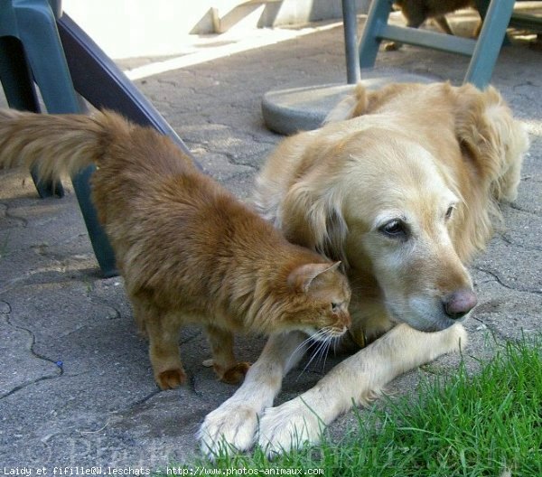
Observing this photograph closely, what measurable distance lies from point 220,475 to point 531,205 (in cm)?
253

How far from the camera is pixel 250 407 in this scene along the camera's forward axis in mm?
2254

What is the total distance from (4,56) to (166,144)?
1370mm

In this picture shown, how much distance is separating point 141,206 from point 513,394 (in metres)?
1.27

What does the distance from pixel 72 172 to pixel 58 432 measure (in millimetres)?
943

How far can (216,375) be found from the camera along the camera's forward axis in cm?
255

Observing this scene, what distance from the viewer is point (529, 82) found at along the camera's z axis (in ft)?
18.9

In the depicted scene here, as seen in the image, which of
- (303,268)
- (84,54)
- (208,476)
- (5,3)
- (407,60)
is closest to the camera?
(208,476)

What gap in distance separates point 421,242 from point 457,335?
0.43 metres

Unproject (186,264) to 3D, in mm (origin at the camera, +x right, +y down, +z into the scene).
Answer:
(-258, 79, 2285)

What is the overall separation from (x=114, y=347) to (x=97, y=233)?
580 millimetres

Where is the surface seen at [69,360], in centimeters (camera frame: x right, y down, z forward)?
(-70, 42, 260)

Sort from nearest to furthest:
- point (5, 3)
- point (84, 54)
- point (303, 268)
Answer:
point (303, 268) → point (5, 3) → point (84, 54)

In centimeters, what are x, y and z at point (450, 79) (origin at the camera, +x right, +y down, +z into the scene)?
(144, -128, 600)

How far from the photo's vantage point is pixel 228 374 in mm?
2498

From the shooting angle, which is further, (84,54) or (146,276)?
(84,54)

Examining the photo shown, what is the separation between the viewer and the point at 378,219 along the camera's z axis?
2365mm

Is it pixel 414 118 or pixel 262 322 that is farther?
pixel 414 118

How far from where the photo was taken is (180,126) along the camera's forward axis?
521 centimetres

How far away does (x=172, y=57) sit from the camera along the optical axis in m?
7.31

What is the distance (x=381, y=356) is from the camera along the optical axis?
7.98ft

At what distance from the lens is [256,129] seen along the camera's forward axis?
5.07m

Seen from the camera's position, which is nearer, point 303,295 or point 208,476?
point 208,476
